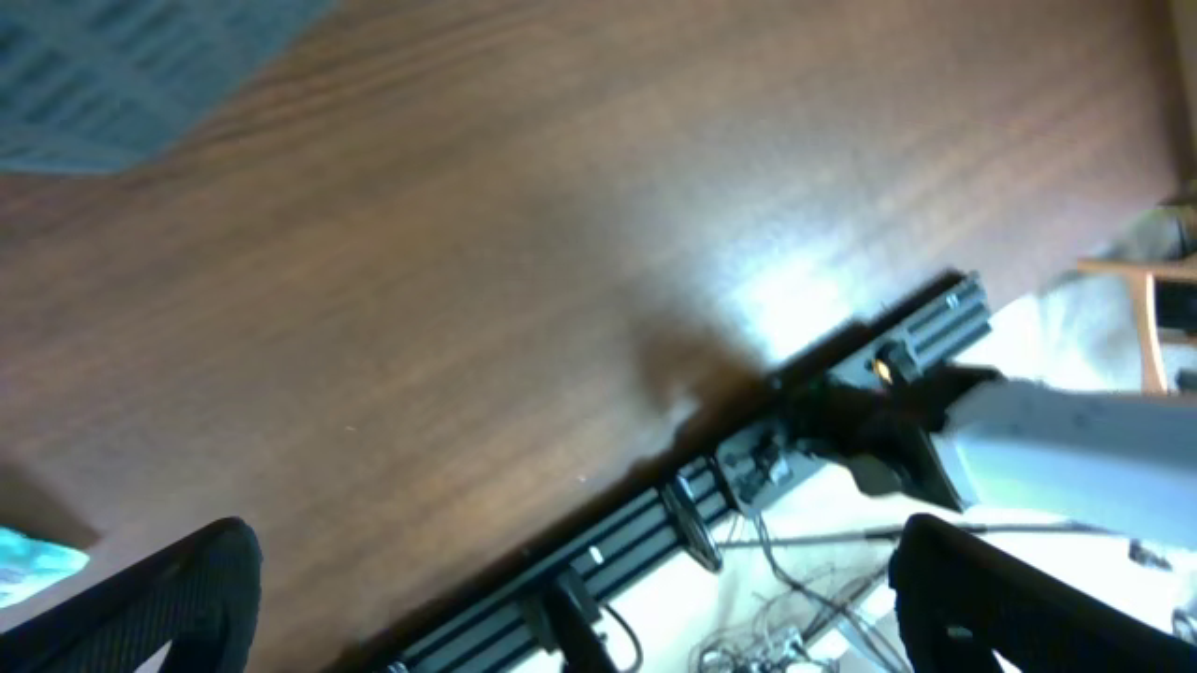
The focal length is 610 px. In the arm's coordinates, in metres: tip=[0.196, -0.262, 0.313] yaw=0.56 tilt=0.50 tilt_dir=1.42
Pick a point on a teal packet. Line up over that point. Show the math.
Teal packet: at (40, 563)
Going straight down, the gripper lands at: (432, 348)
Offset right in the picture ≈ -0.209 m
Offset up in the picture ≈ -0.112 m
Picture right, in the arm's axes = (cos(yaw), sin(yaw)) = (cos(0.56), sin(0.56)) = (0.847, 0.531)
Picture up, in the arm's axes = (-sin(yaw), cos(yaw)) = (-0.531, 0.847)
Move = offset right × picture right + offset up × picture up = -0.209 × (0.847, 0.531) + (-0.112) × (-0.531, 0.847) = (-0.118, -0.206) m
New position = tip + move = (0.196, -0.262) + (-0.118, -0.206) = (0.078, -0.468) m
Distance to move = √((-0.118)² + (-0.206)²) = 0.237 m
Lined up to begin with (within 0.02 m)? 0.237 ≥ 0.02, so no
